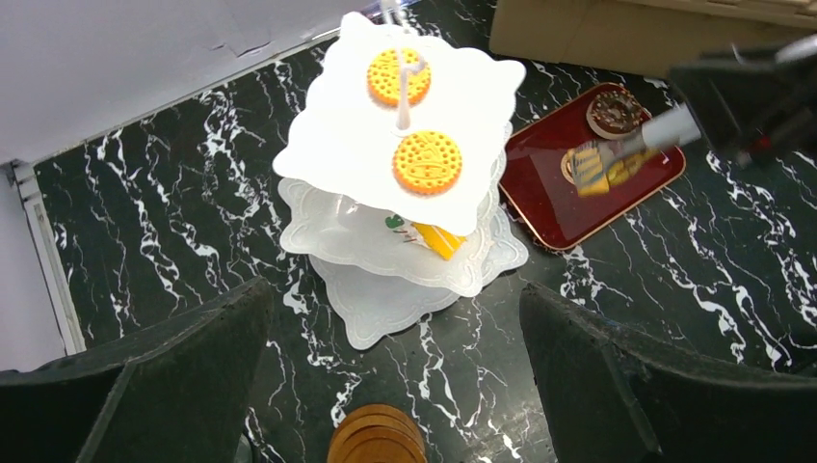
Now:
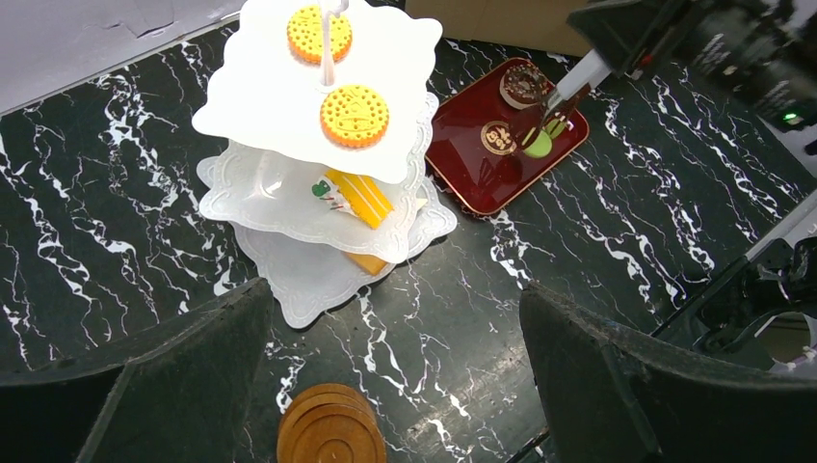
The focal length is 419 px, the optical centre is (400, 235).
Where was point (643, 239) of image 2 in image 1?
[741, 291]
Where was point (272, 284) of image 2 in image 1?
[338, 302]
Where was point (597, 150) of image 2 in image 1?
[694, 187]
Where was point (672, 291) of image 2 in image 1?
[774, 355]
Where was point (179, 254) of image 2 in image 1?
[256, 262]
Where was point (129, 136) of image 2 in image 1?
[222, 148]
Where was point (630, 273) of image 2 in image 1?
[721, 328]
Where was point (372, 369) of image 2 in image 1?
[425, 396]
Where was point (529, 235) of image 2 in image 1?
[605, 275]
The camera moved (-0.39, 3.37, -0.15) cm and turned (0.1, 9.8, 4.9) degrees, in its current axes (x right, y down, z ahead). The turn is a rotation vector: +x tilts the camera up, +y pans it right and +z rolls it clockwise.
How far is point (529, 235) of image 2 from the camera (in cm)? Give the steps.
Match in image 1: (605, 275)
Lens distortion: small
With the camera's turn undone = (605, 275) rotated by (-0.1, -9.8, -4.9) degrees = (525, 260)
Disparity in y = 260 - 235 = 25 px
Pixels from centre = 260 - 235 = 25 px
Depth = (focal length × move down - pixels from centre × move ahead) / disparity = (419 × 3.37 - 25 × (-0.15)) / 25 = (1412.03 - (-3.75)) / 25 = 1415.78 / 25 = 56.6 cm
